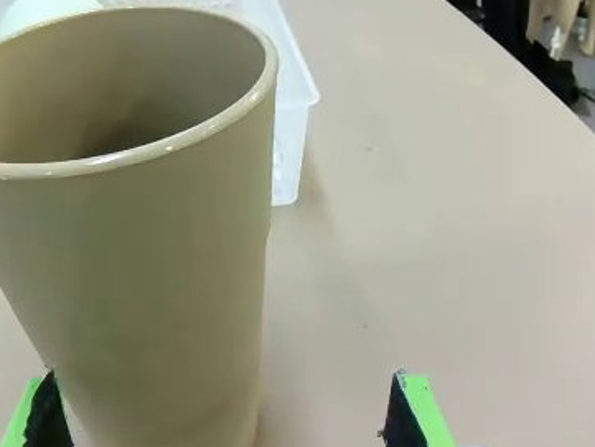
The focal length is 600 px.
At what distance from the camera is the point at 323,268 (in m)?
0.31

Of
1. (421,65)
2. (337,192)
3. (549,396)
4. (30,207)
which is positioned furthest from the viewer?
(421,65)

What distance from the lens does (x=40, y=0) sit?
353mm

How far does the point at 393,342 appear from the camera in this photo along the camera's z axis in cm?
27.1

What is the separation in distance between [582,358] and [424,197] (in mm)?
135

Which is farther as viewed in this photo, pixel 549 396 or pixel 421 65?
pixel 421 65

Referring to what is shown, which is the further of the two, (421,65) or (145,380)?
(421,65)

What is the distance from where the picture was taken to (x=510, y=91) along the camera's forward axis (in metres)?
0.46

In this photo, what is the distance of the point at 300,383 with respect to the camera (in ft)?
0.83

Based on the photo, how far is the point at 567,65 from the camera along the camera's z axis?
209.1 cm

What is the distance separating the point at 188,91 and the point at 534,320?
204 millimetres

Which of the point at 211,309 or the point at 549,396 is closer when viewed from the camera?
the point at 211,309

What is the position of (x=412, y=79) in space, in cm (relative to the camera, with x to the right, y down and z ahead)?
(9.3, -11.3, 46.6)

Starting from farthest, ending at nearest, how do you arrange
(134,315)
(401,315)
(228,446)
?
(401,315), (228,446), (134,315)

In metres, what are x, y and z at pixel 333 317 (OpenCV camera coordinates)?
(0.018, 0.044, 0.282)

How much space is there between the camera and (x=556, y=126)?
1.372 feet

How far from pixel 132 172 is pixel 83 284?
3.1cm

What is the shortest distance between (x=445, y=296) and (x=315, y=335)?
7.0 cm

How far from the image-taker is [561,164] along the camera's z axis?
0.38 m

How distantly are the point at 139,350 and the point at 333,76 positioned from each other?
369 millimetres

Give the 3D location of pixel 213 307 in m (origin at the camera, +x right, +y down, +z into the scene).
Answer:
(-0.020, 0.020, 0.141)

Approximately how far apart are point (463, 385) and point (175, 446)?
13.5cm

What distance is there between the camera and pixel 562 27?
1.96 metres
